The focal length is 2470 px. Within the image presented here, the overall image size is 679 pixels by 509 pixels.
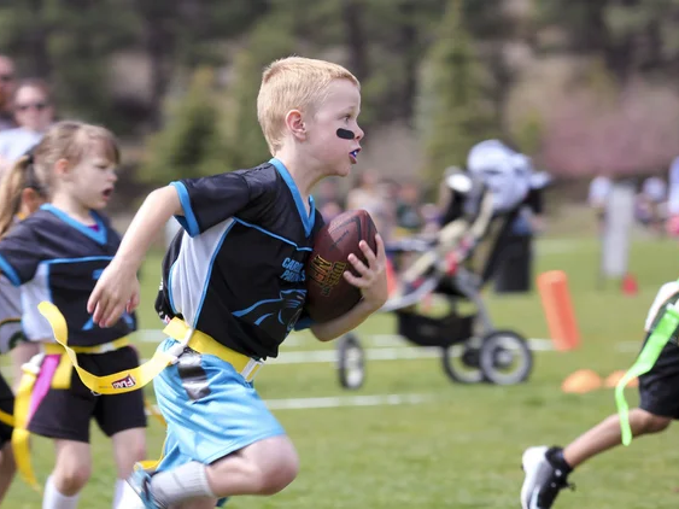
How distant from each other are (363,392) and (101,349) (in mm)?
11552

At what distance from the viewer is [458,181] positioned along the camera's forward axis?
75.6 ft

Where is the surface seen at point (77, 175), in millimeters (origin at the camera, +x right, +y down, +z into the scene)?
(-1088, -328, 10255)

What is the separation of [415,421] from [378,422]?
282mm

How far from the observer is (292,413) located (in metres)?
19.0

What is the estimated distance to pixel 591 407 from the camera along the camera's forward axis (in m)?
18.9

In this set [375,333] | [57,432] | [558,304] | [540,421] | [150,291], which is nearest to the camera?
[57,432]

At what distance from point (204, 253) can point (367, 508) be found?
14.2ft

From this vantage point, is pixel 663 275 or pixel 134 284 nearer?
pixel 134 284

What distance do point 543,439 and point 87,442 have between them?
6898mm

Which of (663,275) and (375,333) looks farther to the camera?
(663,275)

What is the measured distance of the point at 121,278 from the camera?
7499 mm

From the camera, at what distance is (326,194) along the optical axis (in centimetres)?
4616

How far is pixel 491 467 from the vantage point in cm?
1446

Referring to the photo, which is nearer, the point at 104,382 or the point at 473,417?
the point at 104,382

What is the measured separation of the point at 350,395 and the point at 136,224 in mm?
13640

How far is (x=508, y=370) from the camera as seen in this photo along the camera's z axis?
76.0 feet

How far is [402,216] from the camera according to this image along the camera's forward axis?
51.4 metres

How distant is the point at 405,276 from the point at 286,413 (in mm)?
4521

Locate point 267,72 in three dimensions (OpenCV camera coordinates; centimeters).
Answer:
(-25, -63, 852)

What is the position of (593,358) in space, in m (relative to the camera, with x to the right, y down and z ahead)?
(2.58, 1.06, 25.05)

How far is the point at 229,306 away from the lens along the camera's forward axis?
8195 millimetres

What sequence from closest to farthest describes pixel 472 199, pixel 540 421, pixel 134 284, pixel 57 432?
pixel 134 284 → pixel 57 432 → pixel 540 421 → pixel 472 199
